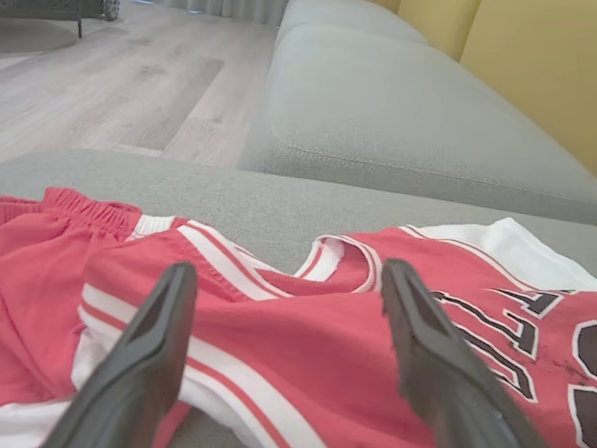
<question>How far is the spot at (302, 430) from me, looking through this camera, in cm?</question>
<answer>18 cm</answer>
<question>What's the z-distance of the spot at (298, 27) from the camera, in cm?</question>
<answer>137 cm</answer>
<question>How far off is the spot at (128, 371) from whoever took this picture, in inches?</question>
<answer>3 in</answer>
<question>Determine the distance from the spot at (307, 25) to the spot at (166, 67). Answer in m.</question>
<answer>0.76 m</answer>
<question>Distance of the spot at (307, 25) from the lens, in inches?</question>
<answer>54 in</answer>
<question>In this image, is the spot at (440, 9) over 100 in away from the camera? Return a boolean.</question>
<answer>false</answer>
